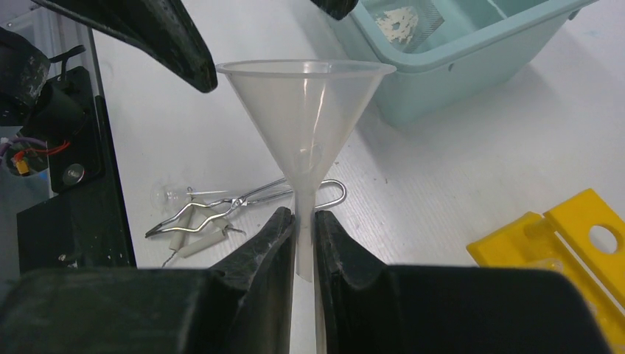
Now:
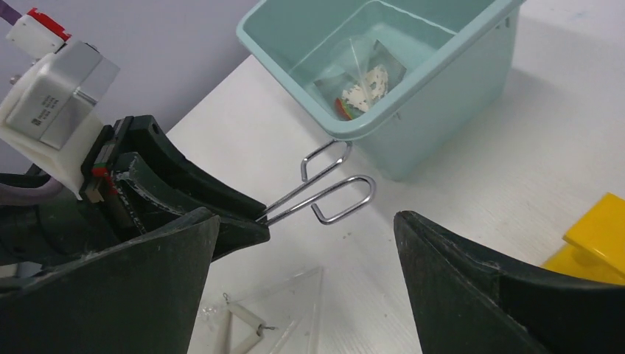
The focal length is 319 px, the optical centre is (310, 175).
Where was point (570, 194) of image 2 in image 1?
[533, 182]
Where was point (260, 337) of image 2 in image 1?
[224, 237]
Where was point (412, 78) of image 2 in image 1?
[481, 34]
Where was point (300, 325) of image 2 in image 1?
hidden
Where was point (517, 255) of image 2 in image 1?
[479, 219]
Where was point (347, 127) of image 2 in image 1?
[405, 59]
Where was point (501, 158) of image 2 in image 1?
[491, 136]
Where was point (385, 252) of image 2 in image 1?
[367, 188]
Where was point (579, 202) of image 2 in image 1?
[538, 190]
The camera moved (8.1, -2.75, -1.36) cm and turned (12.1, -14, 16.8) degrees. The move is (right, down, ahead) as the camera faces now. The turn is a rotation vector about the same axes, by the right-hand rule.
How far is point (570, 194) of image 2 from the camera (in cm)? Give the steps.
Match in image 1: (533, 182)
Lens distortion: small
Without the rotation = (533, 182) rotated by (-12.1, 14, -16.8) degrees = (678, 164)
Disparity in x = 678 - 570 = 108 px
Pixels from centre = 678 - 310 = 368 px
Depth = (focal length * move right - pixels from centre * move ahead) / disparity = (319 * 8.1 - 368 * (-1.36)) / 108 = (2583.9 - (-500.48)) / 108 = 3084.38 / 108 = 28.6 cm
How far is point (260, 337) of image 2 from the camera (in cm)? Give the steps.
Match in image 1: (224, 237)
Lens distortion: small
Without the rotation = (224, 237) rotated by (-12.1, 14, -16.8) degrees = (332, 320)
Disparity in x = 332 - 260 = 72 px
Pixels from centre = 332 - 310 = 22 px
Depth = (focal length * move right - pixels from centre * move ahead) / disparity = (319 * 8.1 - 22 * (-1.36)) / 72 = (2583.9 - (-29.92)) / 72 = 2613.82 / 72 = 36.3 cm
